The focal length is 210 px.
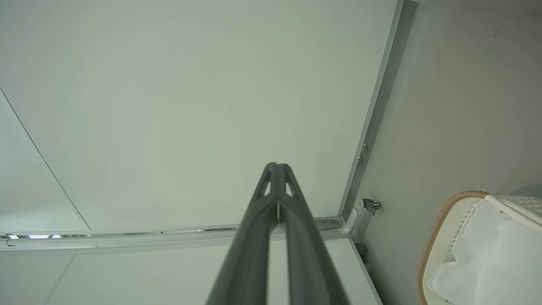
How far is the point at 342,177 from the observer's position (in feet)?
3.095

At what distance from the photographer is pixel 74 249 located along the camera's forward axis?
827mm

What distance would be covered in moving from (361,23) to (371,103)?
0.260 meters

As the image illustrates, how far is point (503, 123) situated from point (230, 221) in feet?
3.179

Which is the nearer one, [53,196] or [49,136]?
[49,136]

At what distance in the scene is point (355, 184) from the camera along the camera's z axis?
1044mm

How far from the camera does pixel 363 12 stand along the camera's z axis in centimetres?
58.3

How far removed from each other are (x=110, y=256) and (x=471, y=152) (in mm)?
1250

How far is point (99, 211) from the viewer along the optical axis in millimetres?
858

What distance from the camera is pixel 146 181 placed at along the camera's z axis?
80.7 cm

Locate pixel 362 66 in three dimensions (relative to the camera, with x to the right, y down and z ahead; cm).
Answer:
(29.7, -32.9, 67.0)

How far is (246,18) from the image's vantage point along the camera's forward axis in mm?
567

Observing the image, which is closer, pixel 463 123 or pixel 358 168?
pixel 463 123

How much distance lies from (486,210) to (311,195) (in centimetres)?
67.6

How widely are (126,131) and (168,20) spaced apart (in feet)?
1.221

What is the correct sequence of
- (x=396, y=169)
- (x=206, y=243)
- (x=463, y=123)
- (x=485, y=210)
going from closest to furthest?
(x=485, y=210) < (x=463, y=123) < (x=396, y=169) < (x=206, y=243)

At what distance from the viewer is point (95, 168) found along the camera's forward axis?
2.432 ft

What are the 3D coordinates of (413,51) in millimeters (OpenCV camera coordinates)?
(448, -365, 637)

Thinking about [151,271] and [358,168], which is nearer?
[151,271]

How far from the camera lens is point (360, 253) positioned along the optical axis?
3.256ft

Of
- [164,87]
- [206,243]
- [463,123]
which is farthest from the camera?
[206,243]

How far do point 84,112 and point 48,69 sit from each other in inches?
5.44

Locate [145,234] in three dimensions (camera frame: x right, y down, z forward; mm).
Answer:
(-587, 310, 952)
